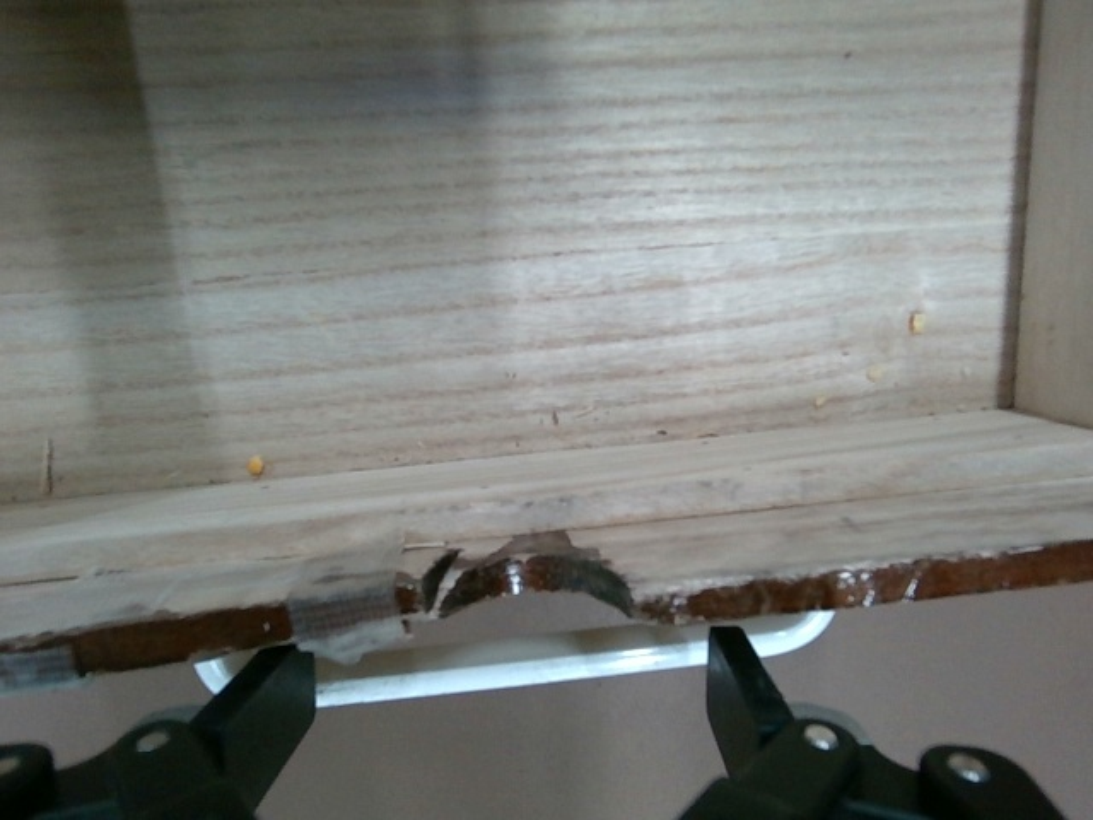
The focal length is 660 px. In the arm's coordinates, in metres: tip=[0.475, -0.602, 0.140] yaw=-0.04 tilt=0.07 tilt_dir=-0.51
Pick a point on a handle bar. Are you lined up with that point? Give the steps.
Handle bar: at (513, 660)
Where the gripper would land: (509, 601)
Error right in the image: about 0.000 m
Error up in the image: about -0.009 m
Image right, in the arm's axes = (cos(yaw), sin(yaw)) = (cos(-0.04), sin(-0.04)) = (0.999, -0.040)
Image up, in the arm's axes = (-sin(yaw), cos(yaw)) = (0.040, 0.999)
Move = error right * image right + error up * image up = 0.000 * (0.999, -0.040) + (-0.009) * (0.040, 0.999) = (0.000, -0.009) m
Goal = tip + move = (0.475, -0.602) + (0.000, -0.009) = (0.475, -0.611) m
Length of the move = sqrt(0.000^2 + (-0.009)^2) = 0.009 m
Lined up (within 0.02 m)? 0.009 < 0.02, so yes
